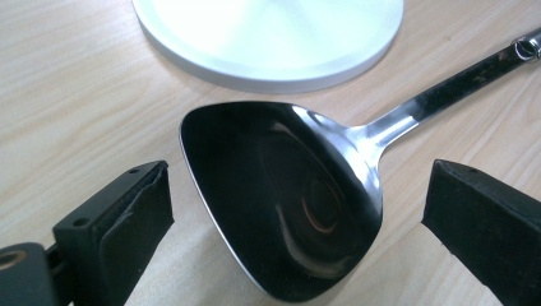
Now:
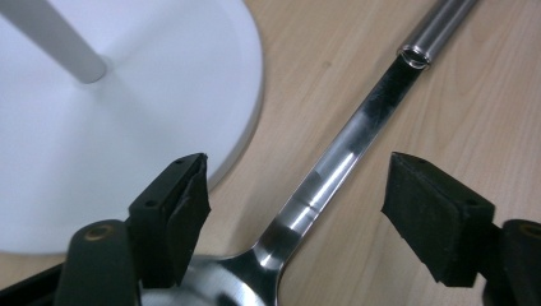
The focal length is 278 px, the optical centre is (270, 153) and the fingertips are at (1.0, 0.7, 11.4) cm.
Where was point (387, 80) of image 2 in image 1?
[498, 57]
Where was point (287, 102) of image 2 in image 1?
[409, 51]
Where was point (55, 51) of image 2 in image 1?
out of view
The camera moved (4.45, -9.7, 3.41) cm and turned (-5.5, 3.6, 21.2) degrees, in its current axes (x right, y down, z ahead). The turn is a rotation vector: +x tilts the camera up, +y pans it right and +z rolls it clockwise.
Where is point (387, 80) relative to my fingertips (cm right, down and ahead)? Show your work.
In image 1: (498, 57)
Lens distortion: small
With the camera's turn undone = (498, 57) rotated by (5.5, -3.6, -21.2) degrees = (427, -43)
Shift in y = -43 - 80 = -123 px
Pixels from centre = -43 - 153 = -196 px
Depth = (focal length * move down - pixels from centre * move ahead) / shift = (278 * (-9.7) - (-196) * 3.41) / (-123) = (-2696.6 - (-668.36)) / (-123) = -2028.24 / (-123) = 16.5 cm
Right of the camera = (x - centre x) * depth / focal length = (387 - 270) * 16.5 / 278 = 6.9 cm
Down from the camera = (y - centre y) * depth / focal length = (80 - 153) * 16.5 / 278 = -4.3 cm
Offset = (right, down, depth) - fingertips = (6.9, -4.3, 16.5) - (1.0, 0.7, 11.4) = (5.9, -5.0, 5.1) cm
Would closing now pinch that exact spot? no
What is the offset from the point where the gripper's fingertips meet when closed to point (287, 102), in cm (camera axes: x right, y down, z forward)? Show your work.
In image 1: (409, 51)
Lens distortion: small
With the camera's turn undone = (409, 51) rotated by (5.5, -3.6, -21.2) degrees = (343, -19)
Shift in y = -19 - 102 = -121 px
Pixels from centre = -19 - 153 = -172 px
Depth = (focal length * move down - pixels from centre * move ahead) / shift = (278 * (-9.7) - (-172) * 3.41) / (-121) = (-2696.6 - (-586.52)) / (-121) = -2110.08 / (-121) = 17.4 cm
Right of the camera = (x - centre x) * depth / focal length = (287 - 270) * 17.4 / 278 = 1.1 cm
Down from the camera = (y - centre y) * depth / focal length = (102 - 153) * 17.4 / 278 = -3.2 cm
Offset = (right, down, depth) - fingertips = (1.1, -3.2, 17.4) - (1.0, 0.7, 11.4) = (0.1, -3.9, 6.0) cm
Would closing now pinch that exact spot? no
